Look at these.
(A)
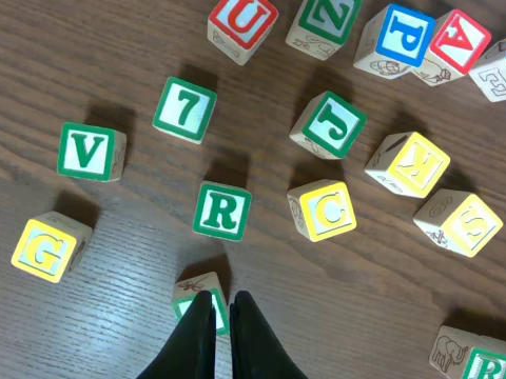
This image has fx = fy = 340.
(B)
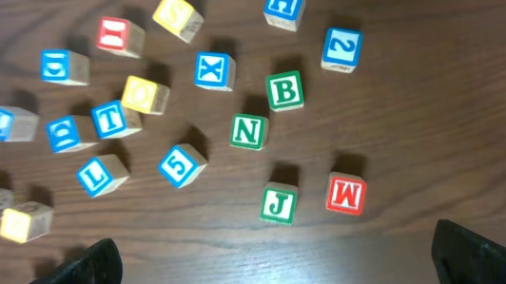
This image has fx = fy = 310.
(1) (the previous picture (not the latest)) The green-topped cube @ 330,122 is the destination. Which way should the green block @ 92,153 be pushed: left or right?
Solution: Right.
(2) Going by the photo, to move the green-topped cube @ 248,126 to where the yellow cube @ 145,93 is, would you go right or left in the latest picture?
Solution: Left.
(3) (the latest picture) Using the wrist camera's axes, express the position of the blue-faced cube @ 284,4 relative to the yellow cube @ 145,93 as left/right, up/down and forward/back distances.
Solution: Right: 5.1 inches; up: 2.9 inches; back: 0.8 inches.
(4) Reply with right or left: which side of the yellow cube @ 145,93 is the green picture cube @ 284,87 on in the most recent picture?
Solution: Right.
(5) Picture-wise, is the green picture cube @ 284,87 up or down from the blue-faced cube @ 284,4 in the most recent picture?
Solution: Down.
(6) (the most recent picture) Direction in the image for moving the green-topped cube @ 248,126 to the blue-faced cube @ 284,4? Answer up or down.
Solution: Up.
